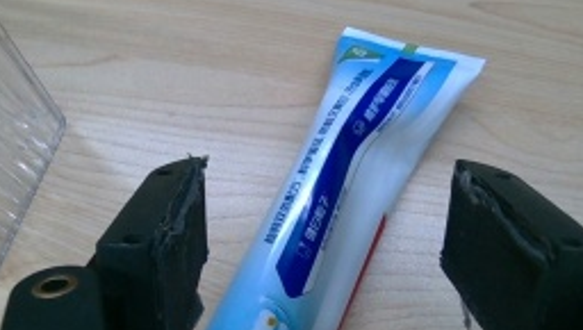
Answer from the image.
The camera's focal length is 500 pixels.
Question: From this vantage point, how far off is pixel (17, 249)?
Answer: 186 millimetres

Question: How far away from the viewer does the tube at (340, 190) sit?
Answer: 158 millimetres

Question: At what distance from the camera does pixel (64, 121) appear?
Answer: 208 millimetres

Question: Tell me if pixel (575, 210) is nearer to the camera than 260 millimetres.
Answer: yep

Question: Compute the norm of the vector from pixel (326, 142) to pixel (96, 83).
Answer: 117 millimetres

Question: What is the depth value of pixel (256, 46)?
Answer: 224 millimetres

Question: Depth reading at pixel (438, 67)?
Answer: 184 millimetres

